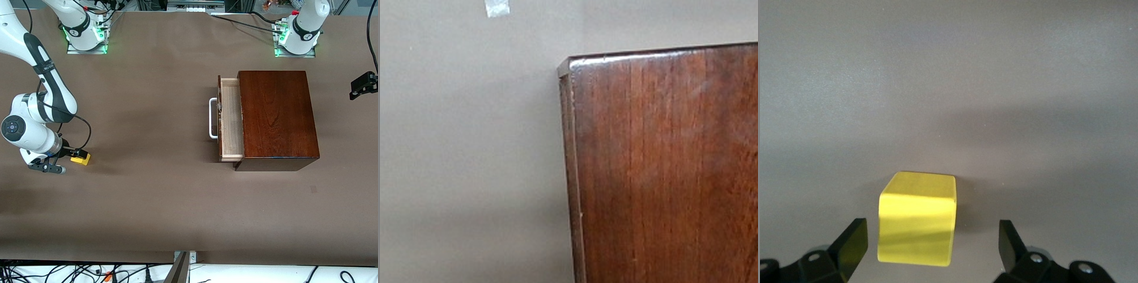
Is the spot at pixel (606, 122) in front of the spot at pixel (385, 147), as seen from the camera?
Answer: Yes
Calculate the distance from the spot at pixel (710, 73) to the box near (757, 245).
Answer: 5 inches
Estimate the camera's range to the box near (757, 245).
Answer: 15 inches
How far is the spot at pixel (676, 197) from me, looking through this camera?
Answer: 15 inches
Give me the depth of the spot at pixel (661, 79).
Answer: 14 inches
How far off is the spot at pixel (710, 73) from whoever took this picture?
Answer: 14 inches
